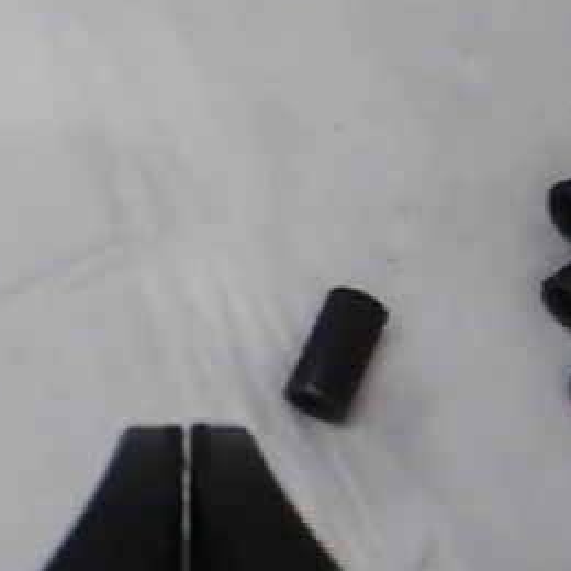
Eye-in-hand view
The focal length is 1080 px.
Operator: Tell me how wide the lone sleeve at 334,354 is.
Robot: Around 0.7 in
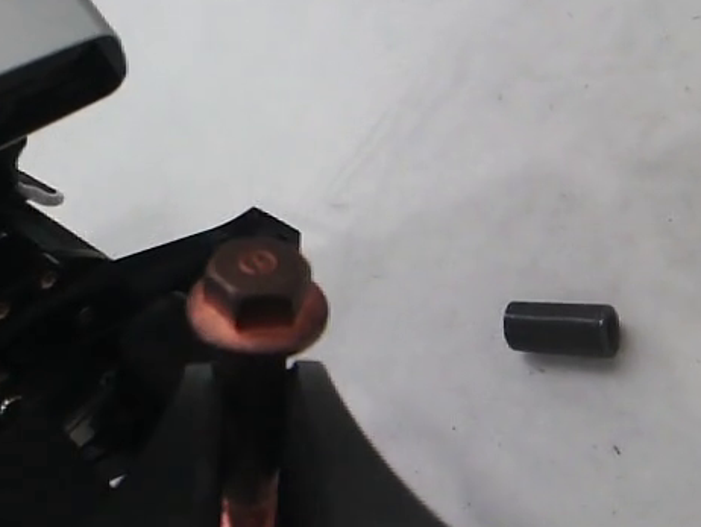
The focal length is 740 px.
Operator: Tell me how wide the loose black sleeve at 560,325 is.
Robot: Around 0.7 in
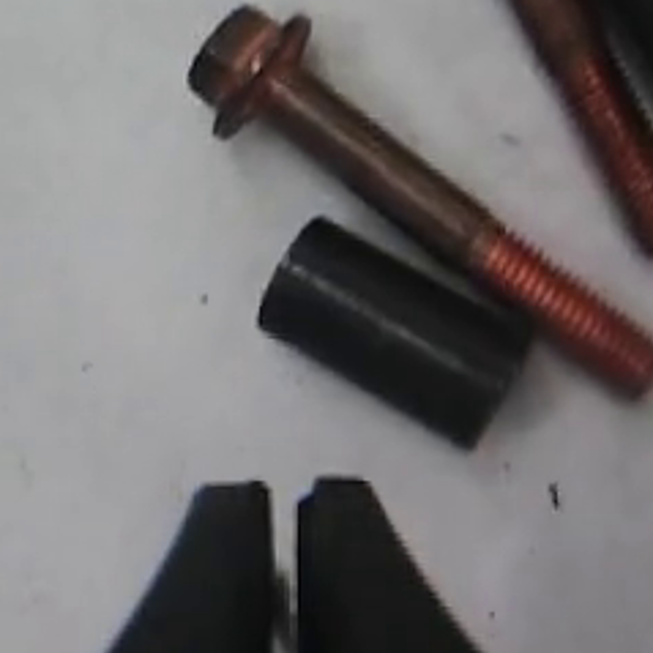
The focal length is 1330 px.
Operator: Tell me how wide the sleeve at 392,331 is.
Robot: Around 0.7 in
